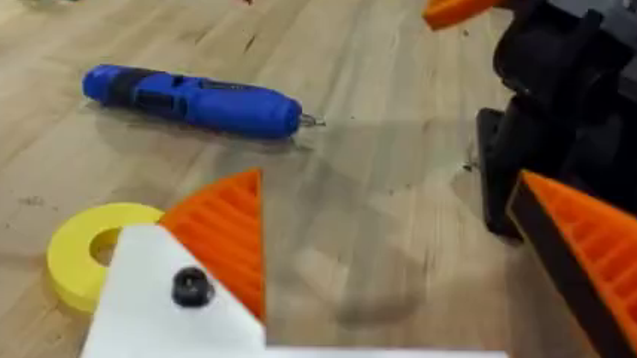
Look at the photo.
1. Compare pixel (29, 256) with pixel (98, 156): which one is closer to the camera?
pixel (29, 256)
2. Of pixel (183, 266) and pixel (174, 97), which one is farther from the camera?
pixel (174, 97)
3. How far into the scene is pixel (268, 110), counting from the camera (metres)?
0.476 metres
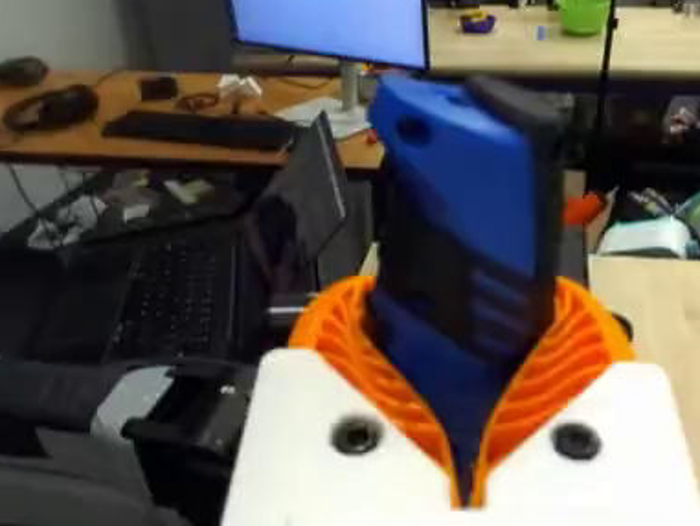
4. Compare pixel (48, 495) with pixel (158, 59): which one is closer to the camera?
pixel (48, 495)
5. Of pixel (101, 223) and pixel (338, 190), which one is farther from the camera?
pixel (101, 223)
6. How far into the scene is pixel (32, 240), counting from the camera (metres)?
2.462 metres
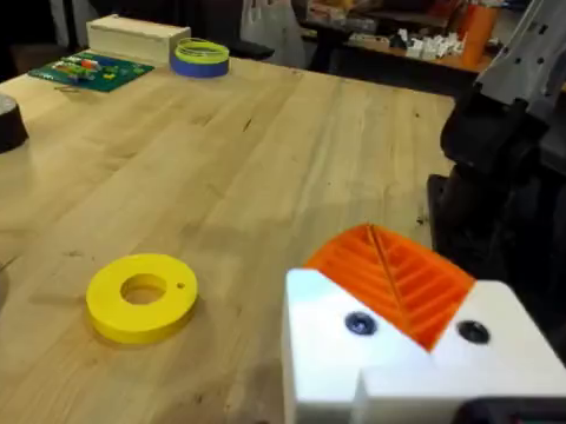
7. Compare pixel (278, 237) with pixel (244, 57): which one is closer to the camera?
pixel (278, 237)
8. Of pixel (505, 229) and pixel (112, 35), which one is farther from the camera?
pixel (112, 35)
9. How far into the scene is pixel (45, 285), counting from the camera (metres)?
0.359 metres
